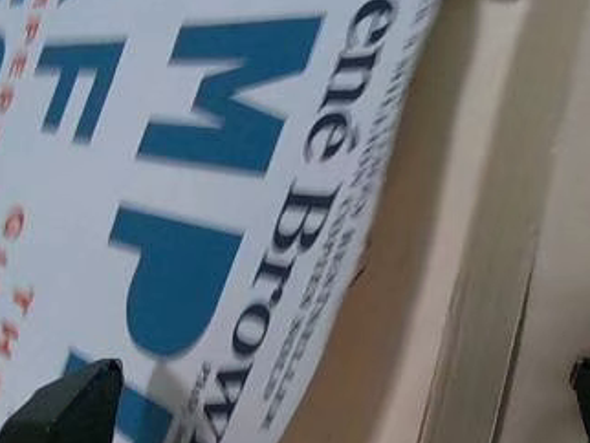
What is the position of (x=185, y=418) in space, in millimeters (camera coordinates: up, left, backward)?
(-31, 17, -114)

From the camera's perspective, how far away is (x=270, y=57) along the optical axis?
0.129 metres

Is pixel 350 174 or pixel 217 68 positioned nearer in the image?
pixel 350 174

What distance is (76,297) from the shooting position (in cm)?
14.4

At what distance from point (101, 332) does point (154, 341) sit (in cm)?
1.6

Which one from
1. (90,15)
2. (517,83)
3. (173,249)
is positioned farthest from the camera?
(90,15)

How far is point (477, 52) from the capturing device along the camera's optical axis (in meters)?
0.103

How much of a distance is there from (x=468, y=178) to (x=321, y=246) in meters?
0.022

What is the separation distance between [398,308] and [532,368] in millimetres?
23

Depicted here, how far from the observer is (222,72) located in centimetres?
13.6

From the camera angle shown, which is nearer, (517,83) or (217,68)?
(517,83)

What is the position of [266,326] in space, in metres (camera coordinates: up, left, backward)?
(-0.016, 0.004, -0.110)

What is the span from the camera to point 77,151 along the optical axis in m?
0.160

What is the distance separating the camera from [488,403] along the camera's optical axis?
10.4 cm

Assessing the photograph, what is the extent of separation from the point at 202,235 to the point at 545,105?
0.058 meters

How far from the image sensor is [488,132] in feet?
0.327

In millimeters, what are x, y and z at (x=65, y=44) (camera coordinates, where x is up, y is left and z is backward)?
(41, 53, -176)

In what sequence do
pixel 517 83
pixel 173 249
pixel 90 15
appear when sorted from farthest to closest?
pixel 90 15 > pixel 173 249 > pixel 517 83

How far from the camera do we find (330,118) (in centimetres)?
11.4

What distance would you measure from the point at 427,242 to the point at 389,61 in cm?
2.7

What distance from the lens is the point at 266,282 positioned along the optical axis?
0.370ft

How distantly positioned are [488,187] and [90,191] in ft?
0.280

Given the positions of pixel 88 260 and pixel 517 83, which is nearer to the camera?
pixel 517 83
